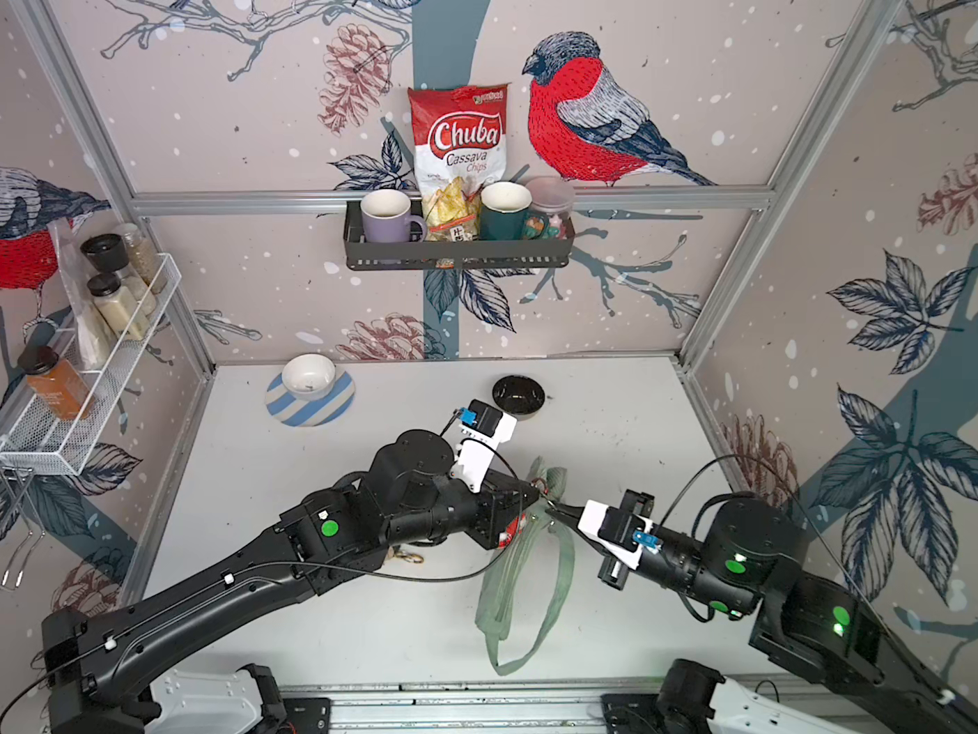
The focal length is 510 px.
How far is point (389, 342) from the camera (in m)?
1.242
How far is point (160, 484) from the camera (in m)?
1.076
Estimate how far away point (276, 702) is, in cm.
66.7
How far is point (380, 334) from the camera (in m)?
1.231
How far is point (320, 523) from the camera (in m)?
0.462
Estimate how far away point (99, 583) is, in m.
0.880
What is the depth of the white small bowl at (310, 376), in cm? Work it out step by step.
Real span ≈ 12.2 cm
Edge pixels: (283, 376), (337, 376)
Span in the image = 337 - 283 = 54 px
Distance = focal length · real span / span in the image = 510 · 12.2 / 54 = 115.2 cm
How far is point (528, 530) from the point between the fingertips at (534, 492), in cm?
5.9
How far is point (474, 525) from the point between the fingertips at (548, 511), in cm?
9.9
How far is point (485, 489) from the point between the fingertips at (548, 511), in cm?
10.5
